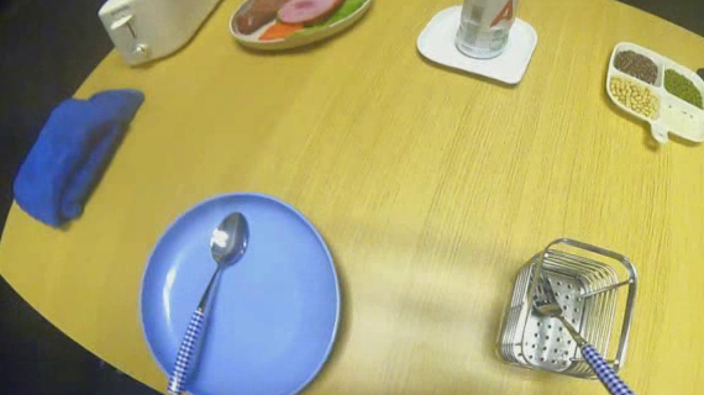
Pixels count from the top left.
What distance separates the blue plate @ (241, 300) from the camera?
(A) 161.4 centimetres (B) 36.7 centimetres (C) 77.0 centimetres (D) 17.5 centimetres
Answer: B
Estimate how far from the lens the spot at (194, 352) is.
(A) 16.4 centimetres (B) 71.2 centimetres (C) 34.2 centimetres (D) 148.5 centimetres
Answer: C
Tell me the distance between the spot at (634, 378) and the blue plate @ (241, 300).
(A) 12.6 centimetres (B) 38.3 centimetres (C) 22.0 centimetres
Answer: B
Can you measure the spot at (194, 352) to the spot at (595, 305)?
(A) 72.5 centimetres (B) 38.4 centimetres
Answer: B
